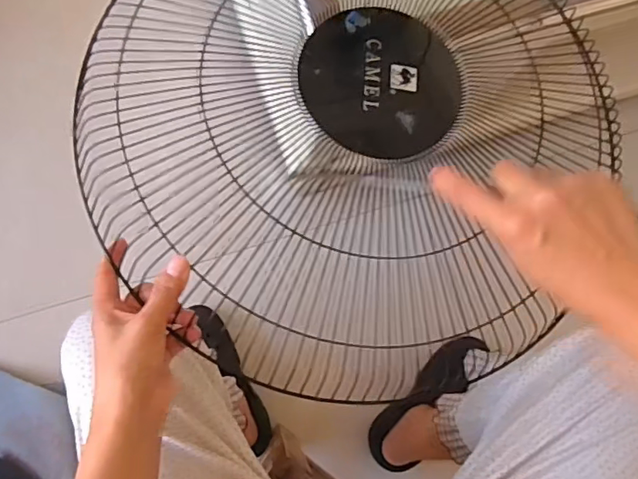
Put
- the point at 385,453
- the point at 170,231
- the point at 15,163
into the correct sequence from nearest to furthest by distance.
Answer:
the point at 170,231 → the point at 385,453 → the point at 15,163

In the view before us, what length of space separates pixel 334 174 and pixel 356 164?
0.060 feet

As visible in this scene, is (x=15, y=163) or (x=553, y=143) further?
(x=15, y=163)

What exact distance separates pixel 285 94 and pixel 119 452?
0.926 feet

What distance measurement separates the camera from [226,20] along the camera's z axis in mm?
434

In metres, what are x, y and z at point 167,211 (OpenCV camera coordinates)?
(-0.115, -0.021, 0.399)

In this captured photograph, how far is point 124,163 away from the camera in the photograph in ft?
1.33

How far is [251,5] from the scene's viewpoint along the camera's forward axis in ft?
1.44

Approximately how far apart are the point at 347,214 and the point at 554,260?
143mm

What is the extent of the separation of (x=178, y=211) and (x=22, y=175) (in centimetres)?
70.3

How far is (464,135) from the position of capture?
17.11 inches

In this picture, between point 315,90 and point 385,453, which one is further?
point 385,453

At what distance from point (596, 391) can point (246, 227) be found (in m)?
0.38

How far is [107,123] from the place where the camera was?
414 mm

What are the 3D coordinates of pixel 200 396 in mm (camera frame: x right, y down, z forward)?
(-112, 147, 493)

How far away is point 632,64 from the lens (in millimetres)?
1154

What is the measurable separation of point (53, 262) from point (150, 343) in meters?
0.70

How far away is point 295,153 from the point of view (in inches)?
16.10

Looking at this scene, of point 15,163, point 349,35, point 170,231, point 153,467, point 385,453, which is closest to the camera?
point 153,467

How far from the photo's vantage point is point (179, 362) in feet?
1.60

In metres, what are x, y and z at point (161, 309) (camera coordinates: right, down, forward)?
(-0.112, 0.050, 0.372)

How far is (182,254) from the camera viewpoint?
38.9cm
